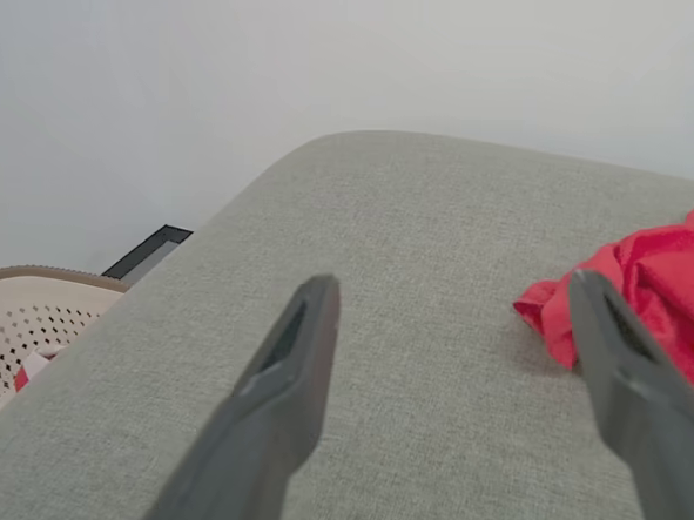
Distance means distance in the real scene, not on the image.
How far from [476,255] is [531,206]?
0.068 metres

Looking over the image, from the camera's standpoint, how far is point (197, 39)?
0.694 meters

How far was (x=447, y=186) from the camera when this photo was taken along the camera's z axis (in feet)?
1.355

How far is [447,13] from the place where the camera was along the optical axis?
1.792 ft

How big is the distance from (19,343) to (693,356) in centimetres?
67.4

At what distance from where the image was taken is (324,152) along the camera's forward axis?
47.5cm

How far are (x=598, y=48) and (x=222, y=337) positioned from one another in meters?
0.426

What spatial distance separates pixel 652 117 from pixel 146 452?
50.5 cm

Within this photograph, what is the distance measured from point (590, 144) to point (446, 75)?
0.551 ft

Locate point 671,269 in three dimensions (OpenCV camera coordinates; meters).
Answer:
(0.162, 0.006, 0.268)

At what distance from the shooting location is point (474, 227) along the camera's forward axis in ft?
1.215

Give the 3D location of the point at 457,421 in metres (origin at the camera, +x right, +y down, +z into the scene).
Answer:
(0.049, 0.072, 0.259)

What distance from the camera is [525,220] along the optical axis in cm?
37.0

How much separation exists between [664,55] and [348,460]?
45.9 cm

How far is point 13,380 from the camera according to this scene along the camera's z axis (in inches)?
27.28

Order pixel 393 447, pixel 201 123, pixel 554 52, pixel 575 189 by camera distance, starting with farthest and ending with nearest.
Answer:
pixel 201 123 > pixel 554 52 > pixel 575 189 > pixel 393 447

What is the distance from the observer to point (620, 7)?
472 mm

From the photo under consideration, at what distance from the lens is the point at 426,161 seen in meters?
0.451

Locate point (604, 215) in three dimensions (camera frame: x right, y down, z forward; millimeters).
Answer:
(170, -29, 361)

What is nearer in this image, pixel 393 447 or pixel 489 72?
pixel 393 447

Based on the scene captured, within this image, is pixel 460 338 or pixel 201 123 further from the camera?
pixel 201 123

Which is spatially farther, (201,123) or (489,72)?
(201,123)

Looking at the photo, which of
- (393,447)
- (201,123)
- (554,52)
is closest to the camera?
(393,447)
